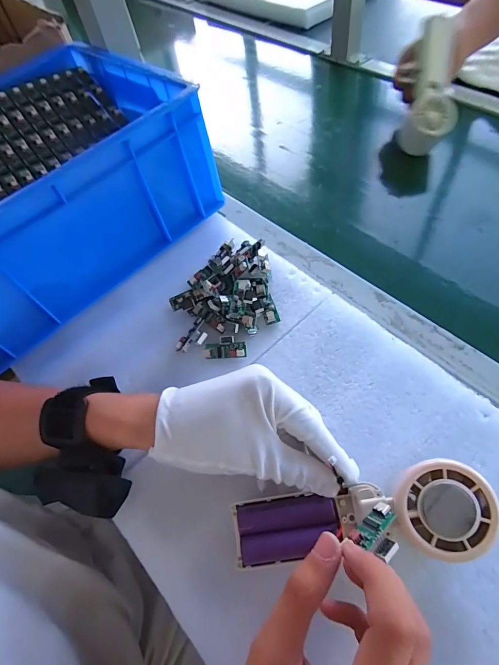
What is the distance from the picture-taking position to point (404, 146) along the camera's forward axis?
0.53 metres

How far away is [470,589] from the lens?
0.21m

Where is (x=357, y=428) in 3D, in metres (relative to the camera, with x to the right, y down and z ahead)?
(0.088, 0.079, 0.280)

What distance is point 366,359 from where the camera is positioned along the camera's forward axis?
315mm

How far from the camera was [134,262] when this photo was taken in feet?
1.35

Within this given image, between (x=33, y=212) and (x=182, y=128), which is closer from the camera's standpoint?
(x=33, y=212)

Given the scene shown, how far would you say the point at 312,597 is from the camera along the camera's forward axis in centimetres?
16.6

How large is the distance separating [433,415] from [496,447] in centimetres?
4.9

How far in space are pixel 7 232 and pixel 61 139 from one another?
0.631 feet

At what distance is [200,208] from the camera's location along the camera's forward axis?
1.455ft

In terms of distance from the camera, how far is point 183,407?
0.23 meters

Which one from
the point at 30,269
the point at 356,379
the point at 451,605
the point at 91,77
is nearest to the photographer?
the point at 451,605

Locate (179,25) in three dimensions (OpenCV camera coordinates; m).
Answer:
(-0.204, -0.920, 1.184)

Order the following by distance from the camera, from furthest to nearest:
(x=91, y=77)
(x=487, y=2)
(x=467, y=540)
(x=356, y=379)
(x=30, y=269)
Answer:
(x=487, y=2) → (x=91, y=77) → (x=30, y=269) → (x=356, y=379) → (x=467, y=540)

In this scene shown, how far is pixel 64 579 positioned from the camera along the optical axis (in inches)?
10.35

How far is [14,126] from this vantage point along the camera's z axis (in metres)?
0.44

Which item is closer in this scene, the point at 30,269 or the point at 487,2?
the point at 30,269

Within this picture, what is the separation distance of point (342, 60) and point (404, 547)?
2.758ft

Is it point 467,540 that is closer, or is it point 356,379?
point 467,540

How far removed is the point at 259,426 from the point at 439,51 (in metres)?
0.56

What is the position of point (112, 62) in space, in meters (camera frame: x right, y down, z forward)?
(-0.152, -0.302, 0.445)

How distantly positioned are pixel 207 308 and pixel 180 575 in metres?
0.22

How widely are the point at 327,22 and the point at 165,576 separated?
1.04 meters
